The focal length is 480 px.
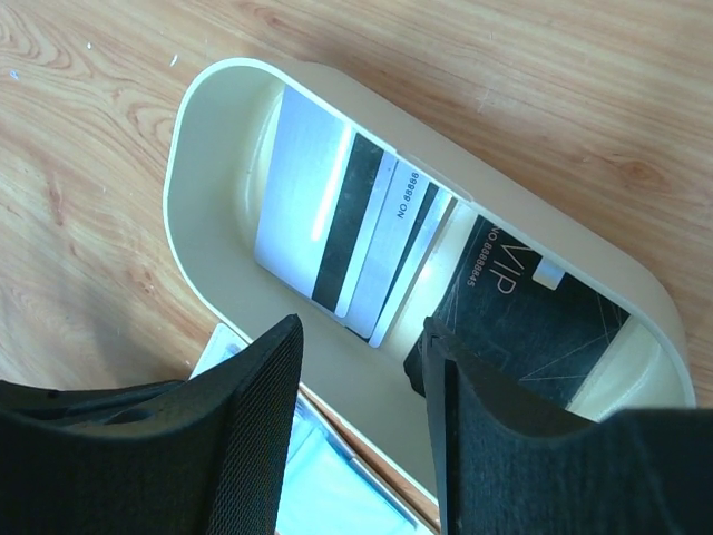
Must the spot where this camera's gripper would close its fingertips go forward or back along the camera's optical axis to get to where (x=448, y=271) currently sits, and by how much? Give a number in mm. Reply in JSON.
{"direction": "forward", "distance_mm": 28}

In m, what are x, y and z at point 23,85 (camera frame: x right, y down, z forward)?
(-0.202, -0.111, 0.299)

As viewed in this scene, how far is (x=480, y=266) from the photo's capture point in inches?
6.58

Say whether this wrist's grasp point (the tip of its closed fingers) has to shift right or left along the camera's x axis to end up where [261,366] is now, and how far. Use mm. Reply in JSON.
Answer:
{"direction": "left", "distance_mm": 22}

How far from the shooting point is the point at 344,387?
18.7cm

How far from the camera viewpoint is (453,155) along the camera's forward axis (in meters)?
0.147

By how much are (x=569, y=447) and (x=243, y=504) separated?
6.2cm

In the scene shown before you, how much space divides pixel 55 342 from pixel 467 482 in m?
0.422

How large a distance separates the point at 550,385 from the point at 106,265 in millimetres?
279

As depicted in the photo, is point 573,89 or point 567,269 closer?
point 567,269

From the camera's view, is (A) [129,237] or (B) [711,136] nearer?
(B) [711,136]

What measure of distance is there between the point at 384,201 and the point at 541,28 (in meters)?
0.076

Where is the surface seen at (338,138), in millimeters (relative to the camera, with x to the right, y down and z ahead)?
(-7, -48, 179)

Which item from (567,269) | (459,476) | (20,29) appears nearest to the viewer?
(459,476)

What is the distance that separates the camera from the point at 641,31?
0.416 ft

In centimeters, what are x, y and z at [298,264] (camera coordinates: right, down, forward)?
(-2.5, -0.1, 20.9)

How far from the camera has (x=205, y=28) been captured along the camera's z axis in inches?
8.24

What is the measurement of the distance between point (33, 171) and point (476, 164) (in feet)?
1.014

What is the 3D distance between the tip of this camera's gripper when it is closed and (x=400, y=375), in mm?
62

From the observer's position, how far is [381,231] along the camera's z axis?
0.602 feet

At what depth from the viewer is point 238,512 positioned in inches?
3.16

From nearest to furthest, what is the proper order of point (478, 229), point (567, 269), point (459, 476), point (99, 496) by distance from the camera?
1. point (99, 496)
2. point (459, 476)
3. point (567, 269)
4. point (478, 229)

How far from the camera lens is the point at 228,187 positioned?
21.2 centimetres

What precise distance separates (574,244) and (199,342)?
0.746ft

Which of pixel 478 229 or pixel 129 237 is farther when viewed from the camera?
pixel 129 237

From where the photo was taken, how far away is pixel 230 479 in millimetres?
75

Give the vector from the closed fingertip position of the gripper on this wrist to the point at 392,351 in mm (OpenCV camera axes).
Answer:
(14, 17, 56)
